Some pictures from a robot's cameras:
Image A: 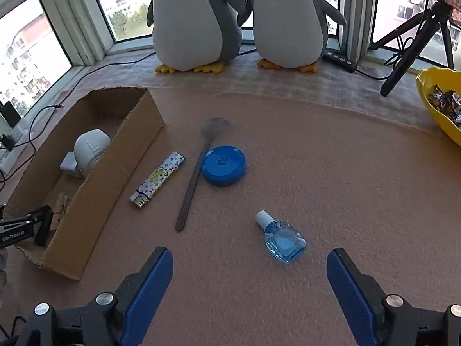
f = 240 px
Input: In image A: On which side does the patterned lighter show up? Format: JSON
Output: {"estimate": "left"}
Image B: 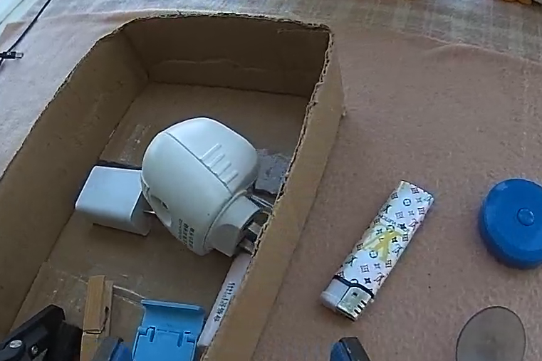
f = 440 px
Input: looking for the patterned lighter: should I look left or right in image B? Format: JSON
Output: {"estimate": "right"}
